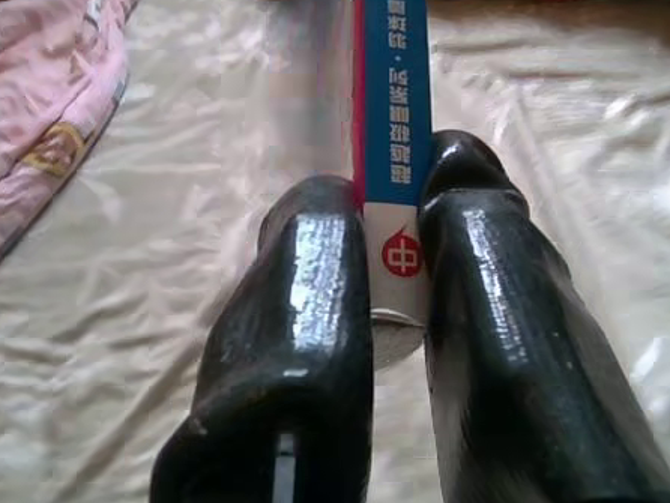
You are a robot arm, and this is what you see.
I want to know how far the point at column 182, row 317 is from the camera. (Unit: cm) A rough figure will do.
52
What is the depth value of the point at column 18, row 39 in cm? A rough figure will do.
85
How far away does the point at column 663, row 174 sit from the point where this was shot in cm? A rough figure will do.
60
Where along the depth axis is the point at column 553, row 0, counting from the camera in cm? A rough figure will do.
85
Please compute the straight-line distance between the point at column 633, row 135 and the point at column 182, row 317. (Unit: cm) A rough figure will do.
52
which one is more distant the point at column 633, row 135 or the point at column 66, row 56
point at column 66, row 56
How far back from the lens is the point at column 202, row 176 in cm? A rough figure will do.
65
